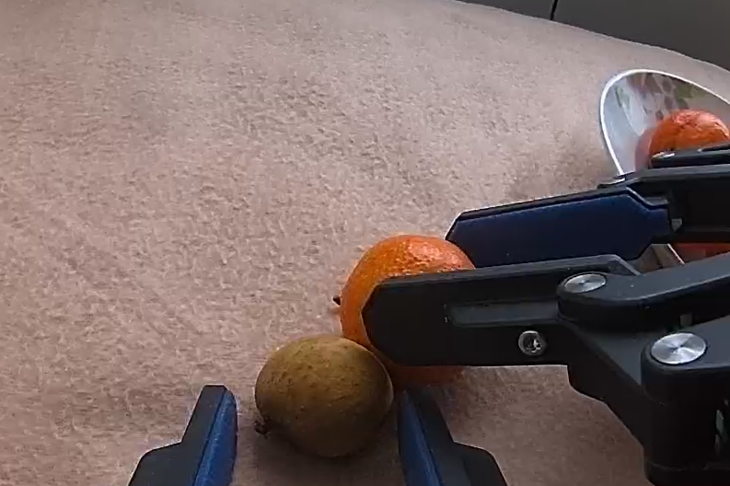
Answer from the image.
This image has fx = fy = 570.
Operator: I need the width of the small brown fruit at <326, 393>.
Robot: 1.1 in
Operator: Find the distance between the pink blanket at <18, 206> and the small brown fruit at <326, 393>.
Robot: 4.2 in
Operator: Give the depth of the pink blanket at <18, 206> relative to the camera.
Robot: 5.9 in
